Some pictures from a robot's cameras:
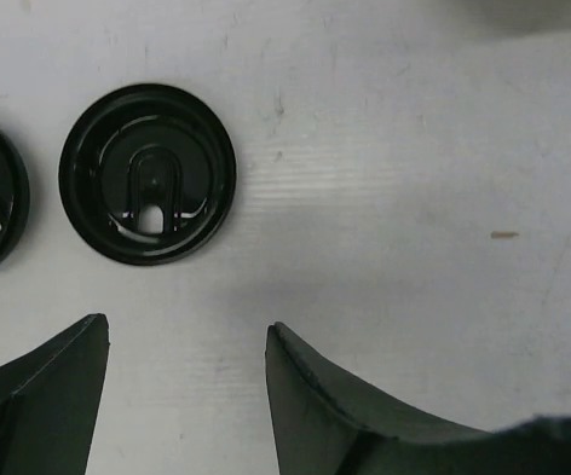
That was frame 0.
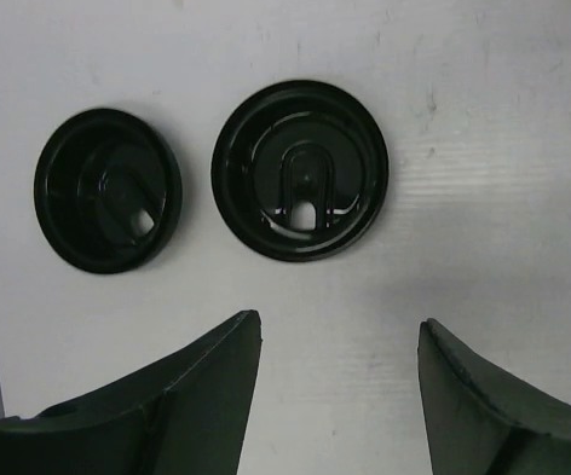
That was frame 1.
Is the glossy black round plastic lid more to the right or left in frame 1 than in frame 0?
right

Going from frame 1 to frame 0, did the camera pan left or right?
right

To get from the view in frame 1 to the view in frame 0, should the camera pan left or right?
right

